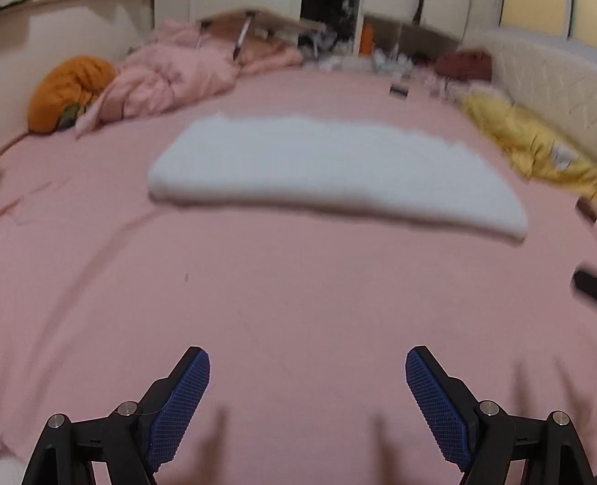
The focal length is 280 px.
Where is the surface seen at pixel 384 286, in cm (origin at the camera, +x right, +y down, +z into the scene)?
(7.3, 3.7, 22.8)

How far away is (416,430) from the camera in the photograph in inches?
5.41

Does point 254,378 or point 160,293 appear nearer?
point 254,378

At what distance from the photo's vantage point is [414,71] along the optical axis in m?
1.313

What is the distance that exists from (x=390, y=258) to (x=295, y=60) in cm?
130.4

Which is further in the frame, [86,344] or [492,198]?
[492,198]

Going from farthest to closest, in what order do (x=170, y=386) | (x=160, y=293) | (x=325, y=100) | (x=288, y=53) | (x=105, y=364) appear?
(x=288, y=53) → (x=325, y=100) → (x=160, y=293) → (x=105, y=364) → (x=170, y=386)

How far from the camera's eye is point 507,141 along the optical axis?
57.0 cm

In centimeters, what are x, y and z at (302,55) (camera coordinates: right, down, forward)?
(1.6, -104.0, 131.3)

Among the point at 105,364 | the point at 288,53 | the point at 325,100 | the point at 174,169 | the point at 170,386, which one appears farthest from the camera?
the point at 288,53

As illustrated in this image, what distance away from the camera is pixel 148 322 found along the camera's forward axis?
187 millimetres

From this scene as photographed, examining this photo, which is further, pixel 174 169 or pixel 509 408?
pixel 174 169

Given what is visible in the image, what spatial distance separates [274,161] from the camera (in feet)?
1.087

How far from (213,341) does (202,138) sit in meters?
0.296

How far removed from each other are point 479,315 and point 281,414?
0.188 metres

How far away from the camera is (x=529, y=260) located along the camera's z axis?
268 mm

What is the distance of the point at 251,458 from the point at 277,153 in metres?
0.329

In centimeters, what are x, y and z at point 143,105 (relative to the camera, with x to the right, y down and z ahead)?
(-38.8, -35.7, 57.2)

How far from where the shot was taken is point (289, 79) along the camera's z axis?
36.83 inches

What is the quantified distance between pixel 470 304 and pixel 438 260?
5.8cm

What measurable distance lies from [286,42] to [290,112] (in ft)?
3.153

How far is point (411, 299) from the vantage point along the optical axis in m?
0.219

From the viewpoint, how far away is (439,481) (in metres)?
0.108
